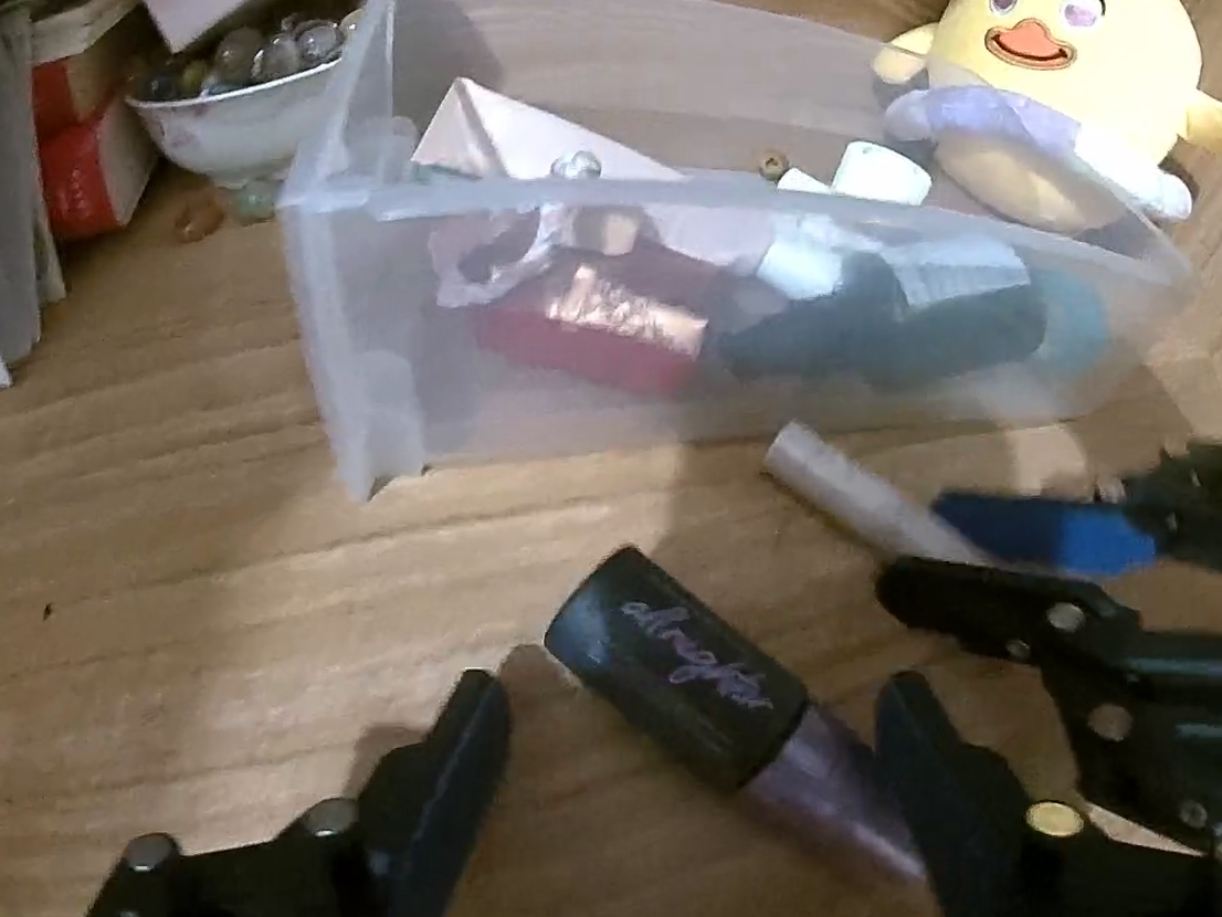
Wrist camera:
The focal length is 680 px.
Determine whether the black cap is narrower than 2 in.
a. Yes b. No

a

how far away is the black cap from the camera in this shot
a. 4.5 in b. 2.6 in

a

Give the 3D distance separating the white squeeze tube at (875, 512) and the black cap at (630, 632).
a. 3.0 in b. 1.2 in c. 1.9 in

a

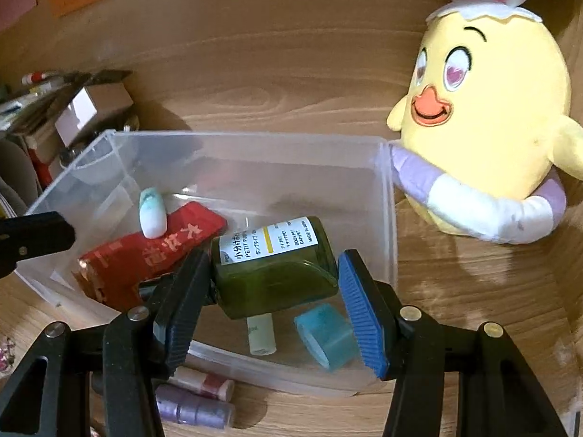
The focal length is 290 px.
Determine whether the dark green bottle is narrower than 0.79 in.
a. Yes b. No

b

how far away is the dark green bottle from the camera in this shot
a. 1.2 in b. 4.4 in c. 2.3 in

b

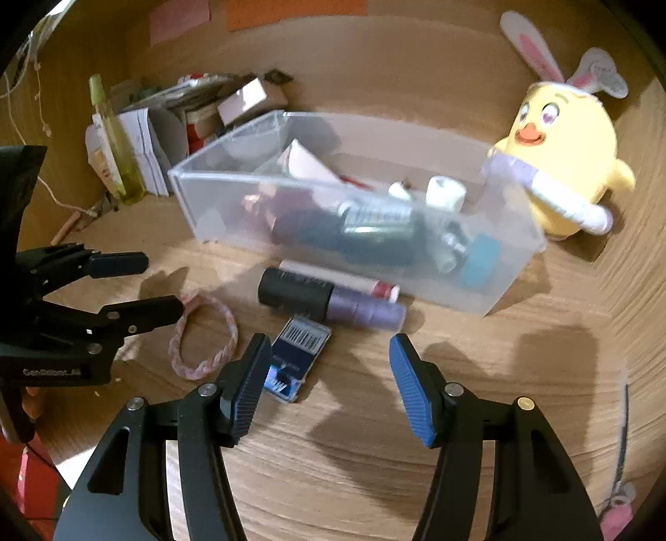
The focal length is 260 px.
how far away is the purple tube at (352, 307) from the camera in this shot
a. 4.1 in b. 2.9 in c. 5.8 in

c

